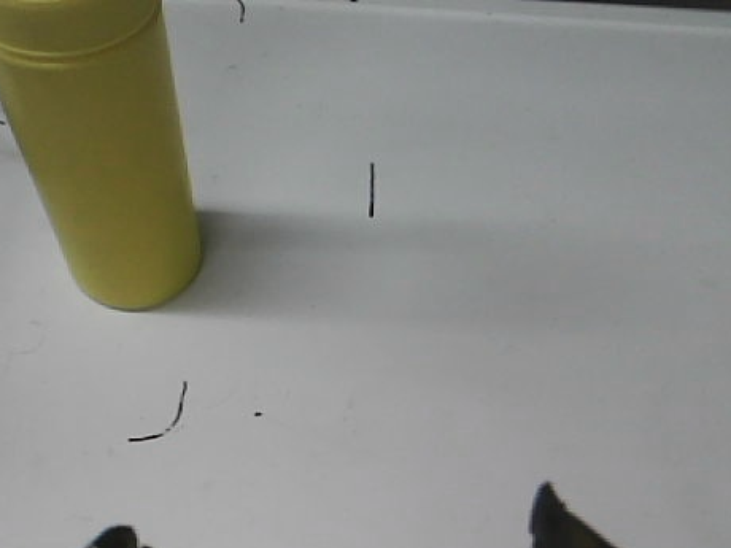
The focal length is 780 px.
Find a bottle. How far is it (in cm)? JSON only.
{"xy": [92, 143], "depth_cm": 27.7}
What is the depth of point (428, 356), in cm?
36.7
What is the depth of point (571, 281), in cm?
39.2
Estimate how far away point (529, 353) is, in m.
0.370
